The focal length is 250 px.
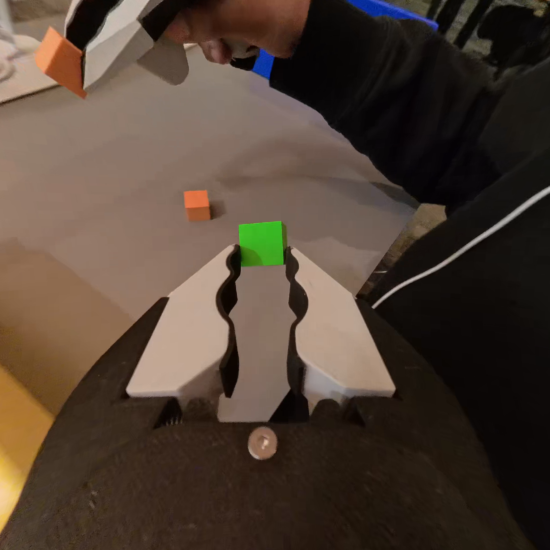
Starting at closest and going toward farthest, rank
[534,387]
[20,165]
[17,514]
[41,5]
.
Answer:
[17,514] → [534,387] → [20,165] → [41,5]

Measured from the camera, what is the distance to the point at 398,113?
0.25 meters

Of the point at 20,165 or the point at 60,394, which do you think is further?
the point at 20,165

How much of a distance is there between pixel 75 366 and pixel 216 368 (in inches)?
8.47

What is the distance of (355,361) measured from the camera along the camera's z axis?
0.07 meters

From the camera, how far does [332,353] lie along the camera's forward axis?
0.244ft

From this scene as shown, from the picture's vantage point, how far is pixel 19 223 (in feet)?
0.85

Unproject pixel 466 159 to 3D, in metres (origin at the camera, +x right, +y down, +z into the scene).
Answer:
(0.193, -0.117, 0.259)

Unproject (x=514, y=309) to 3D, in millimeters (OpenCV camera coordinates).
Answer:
(158, 23, 170)

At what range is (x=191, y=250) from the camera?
0.28 metres

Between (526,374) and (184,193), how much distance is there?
327 mm

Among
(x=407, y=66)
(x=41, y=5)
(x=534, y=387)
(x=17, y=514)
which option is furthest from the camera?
(x=41, y=5)

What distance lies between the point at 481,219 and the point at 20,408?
35.8 centimetres

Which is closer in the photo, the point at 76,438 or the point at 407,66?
the point at 76,438

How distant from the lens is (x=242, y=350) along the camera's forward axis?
0.24 meters

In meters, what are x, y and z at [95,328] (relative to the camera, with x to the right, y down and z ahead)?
(-0.166, 0.049, 0.224)

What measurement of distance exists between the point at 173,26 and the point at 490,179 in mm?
310

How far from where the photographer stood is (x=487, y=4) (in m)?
1.49

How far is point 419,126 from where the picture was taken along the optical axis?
254mm

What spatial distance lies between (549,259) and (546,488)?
0.13 meters

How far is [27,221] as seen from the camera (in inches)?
10.34

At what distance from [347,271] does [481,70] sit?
0.742 ft

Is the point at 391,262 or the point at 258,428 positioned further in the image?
the point at 391,262
